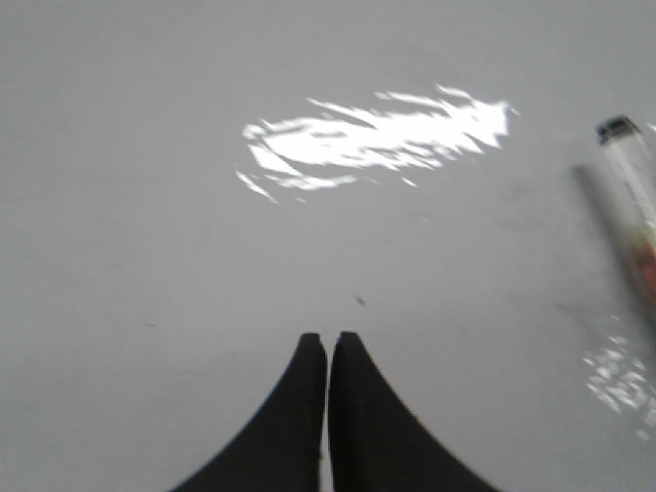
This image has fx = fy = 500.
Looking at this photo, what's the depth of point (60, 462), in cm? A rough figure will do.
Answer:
~16 centimeters
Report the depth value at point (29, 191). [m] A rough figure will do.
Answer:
~0.19 meters
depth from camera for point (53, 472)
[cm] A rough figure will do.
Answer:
~16 centimeters
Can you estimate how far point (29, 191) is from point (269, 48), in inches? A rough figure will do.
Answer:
~4 inches
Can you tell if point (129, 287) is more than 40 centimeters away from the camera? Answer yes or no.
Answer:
no
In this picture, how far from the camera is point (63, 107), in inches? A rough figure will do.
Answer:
~8 inches
